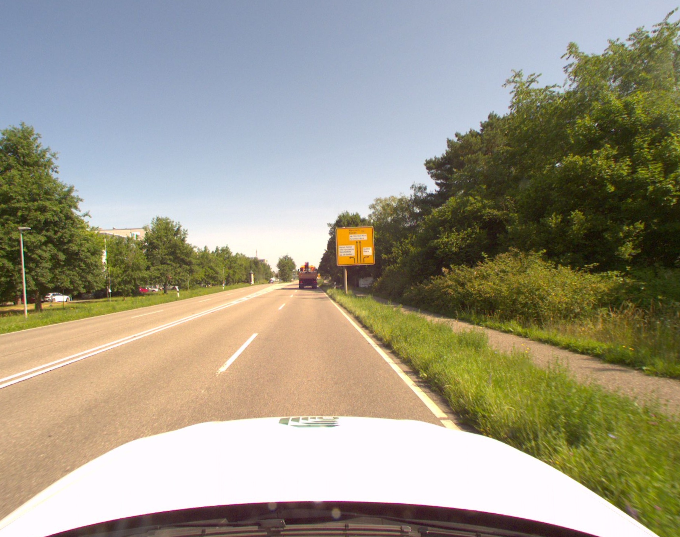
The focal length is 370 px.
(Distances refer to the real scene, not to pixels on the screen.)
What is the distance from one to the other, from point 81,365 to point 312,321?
24.4 feet

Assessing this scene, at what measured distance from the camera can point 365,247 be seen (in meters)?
32.1

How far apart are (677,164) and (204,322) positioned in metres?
18.5

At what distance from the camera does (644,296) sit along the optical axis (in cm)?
1069

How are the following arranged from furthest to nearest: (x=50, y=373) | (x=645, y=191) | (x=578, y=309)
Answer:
(x=645, y=191)
(x=578, y=309)
(x=50, y=373)

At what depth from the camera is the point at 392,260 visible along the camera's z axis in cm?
3393

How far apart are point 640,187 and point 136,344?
712 inches

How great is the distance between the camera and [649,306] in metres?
10.5

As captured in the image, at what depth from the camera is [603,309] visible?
33.3ft

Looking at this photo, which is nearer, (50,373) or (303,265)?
(50,373)

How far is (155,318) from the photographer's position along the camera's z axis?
48.8ft

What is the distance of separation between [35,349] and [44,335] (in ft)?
12.6

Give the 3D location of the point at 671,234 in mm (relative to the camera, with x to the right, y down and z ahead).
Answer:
(12200, -1233, 15183)

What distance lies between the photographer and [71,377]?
5382 millimetres

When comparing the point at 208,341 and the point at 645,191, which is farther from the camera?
the point at 645,191

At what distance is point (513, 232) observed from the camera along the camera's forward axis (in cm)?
1672

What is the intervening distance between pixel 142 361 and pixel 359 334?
5.24 m

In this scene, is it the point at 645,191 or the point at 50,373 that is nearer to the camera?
the point at 50,373

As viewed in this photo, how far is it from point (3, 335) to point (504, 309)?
17305 millimetres

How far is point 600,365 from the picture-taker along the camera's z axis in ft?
22.3

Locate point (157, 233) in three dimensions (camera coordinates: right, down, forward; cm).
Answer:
(-2745, -516, 5291)

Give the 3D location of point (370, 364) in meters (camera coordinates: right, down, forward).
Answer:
(0.49, 1.64, 6.43)

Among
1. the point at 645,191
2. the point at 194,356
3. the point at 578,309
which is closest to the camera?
the point at 194,356
